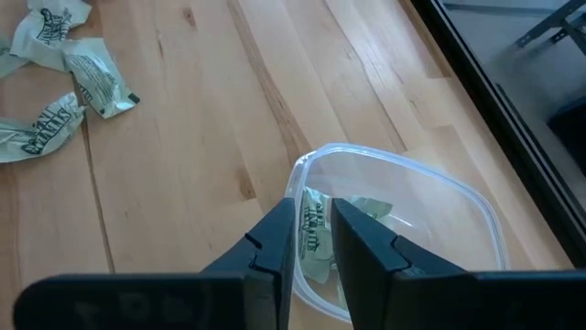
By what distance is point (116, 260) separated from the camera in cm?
15.2

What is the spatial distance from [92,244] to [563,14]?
313.8cm

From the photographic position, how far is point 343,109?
0.825ft

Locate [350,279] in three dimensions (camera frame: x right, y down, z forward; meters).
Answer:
(0.017, 0.033, 0.085)

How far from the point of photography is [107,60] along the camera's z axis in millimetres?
192

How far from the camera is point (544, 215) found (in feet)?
0.939

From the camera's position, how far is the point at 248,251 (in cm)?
6.6

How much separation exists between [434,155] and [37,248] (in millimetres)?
286

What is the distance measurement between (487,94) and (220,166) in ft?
0.948

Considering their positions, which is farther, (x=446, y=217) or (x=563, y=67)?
(x=563, y=67)

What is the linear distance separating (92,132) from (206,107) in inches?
2.76

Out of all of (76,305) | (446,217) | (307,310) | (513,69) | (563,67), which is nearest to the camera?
(76,305)

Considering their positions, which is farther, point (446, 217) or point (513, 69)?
point (513, 69)

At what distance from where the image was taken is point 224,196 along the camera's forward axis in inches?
7.32

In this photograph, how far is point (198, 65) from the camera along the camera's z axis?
8.58 inches

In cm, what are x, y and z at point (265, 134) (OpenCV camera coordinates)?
(-1.9, -2.1, 21.4)

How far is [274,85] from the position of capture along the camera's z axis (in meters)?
0.236

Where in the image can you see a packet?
[315, 228]
